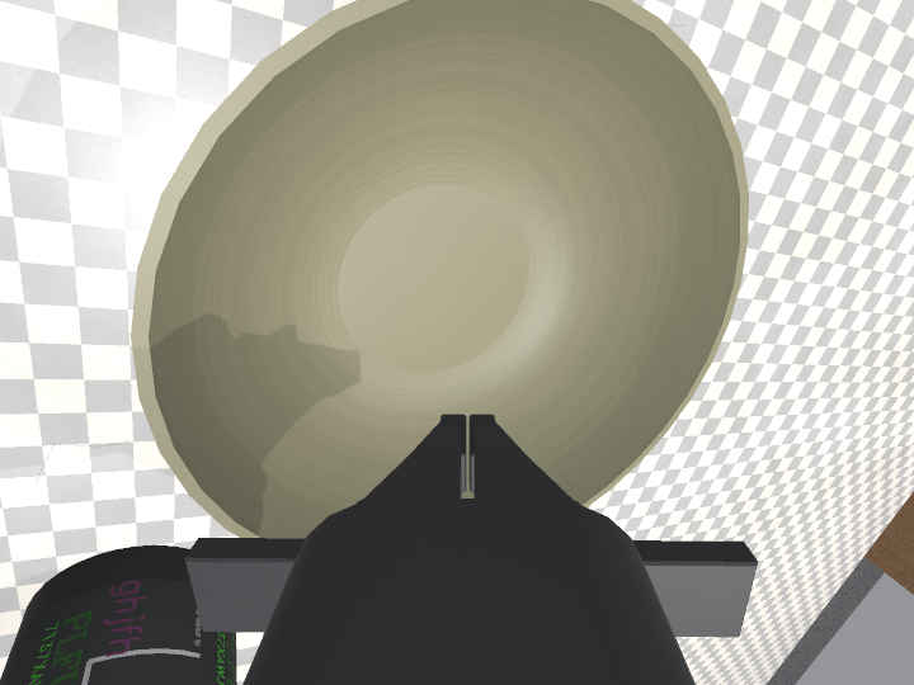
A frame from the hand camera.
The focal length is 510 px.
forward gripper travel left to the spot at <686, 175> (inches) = 1.1
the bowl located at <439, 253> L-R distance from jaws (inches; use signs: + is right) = -0.4
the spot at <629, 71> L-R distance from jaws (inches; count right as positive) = +1.5
